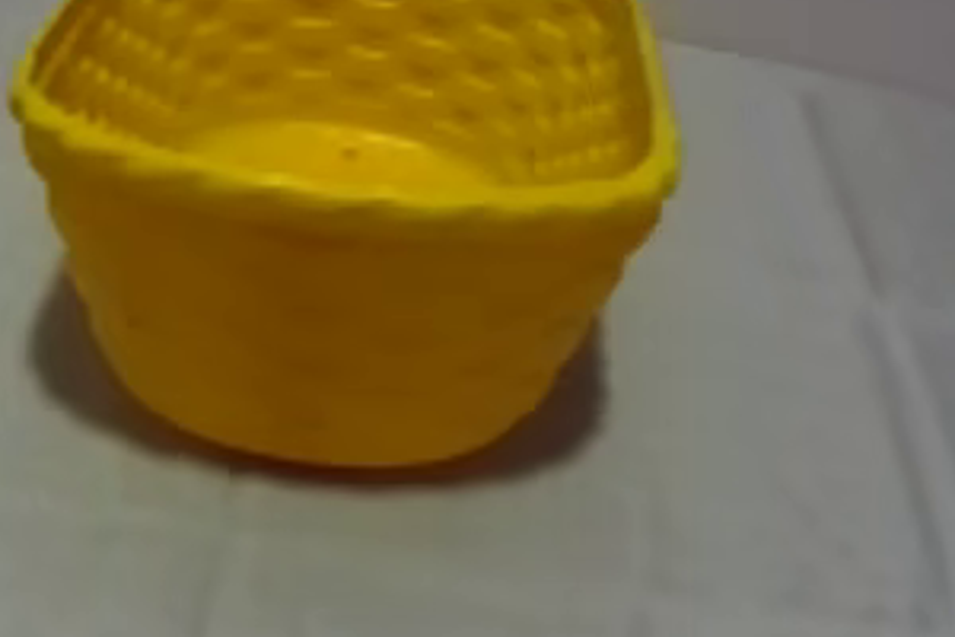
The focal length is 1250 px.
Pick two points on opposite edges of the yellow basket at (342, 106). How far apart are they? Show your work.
Actual span ≈ 15.9 cm
Edge pixels: (46, 183), (673, 183)
Span in the image = 673 - 46 = 627 px
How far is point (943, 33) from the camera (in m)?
0.60
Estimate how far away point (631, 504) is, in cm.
37.1
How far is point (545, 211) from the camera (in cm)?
28.8
